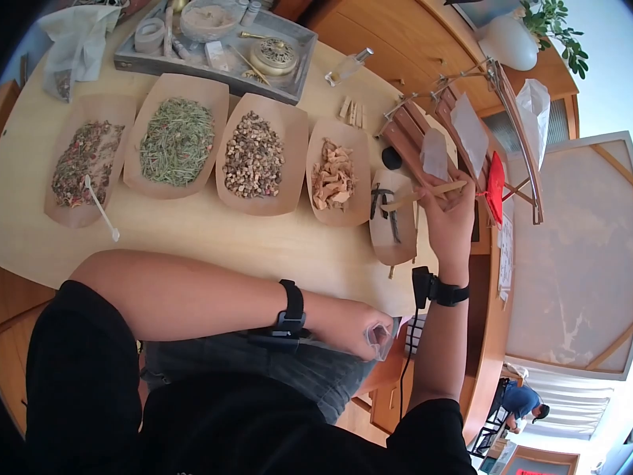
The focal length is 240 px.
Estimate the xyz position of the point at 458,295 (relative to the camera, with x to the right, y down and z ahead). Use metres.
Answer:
(0.217, 0.091, 0.321)

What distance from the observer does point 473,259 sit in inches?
28.38

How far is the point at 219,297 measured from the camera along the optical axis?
233mm

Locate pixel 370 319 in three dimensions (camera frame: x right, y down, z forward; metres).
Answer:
(0.075, 0.115, 0.321)

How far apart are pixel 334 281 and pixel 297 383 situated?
0.256 m

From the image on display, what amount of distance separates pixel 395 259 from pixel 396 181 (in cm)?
15.2

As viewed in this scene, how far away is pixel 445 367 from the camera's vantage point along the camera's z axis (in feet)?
1.054

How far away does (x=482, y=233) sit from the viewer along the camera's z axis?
0.685m

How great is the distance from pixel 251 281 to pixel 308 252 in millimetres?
123

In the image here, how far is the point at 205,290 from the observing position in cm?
22.6

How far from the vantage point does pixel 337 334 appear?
290 mm

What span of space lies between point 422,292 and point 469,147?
10.09 inches

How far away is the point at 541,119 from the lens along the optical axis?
206 mm

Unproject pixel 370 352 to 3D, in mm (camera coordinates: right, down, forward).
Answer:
(73, 160, 304)

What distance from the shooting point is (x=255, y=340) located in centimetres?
29.0

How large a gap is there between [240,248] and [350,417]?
5.011ft

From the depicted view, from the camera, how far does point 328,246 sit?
38.4cm

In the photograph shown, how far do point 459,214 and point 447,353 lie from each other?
0.227 metres
